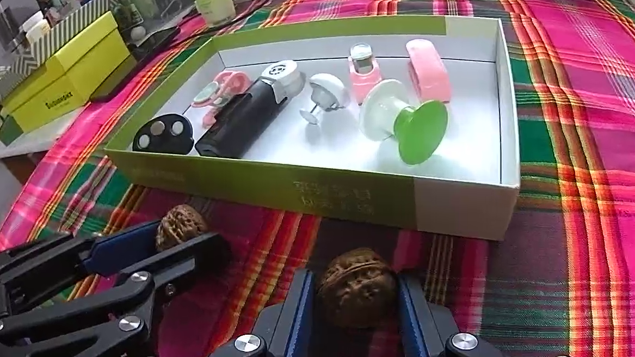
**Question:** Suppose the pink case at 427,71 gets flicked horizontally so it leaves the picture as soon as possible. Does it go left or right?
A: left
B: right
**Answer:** B: right

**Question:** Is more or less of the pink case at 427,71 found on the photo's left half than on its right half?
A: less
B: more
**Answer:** A: less

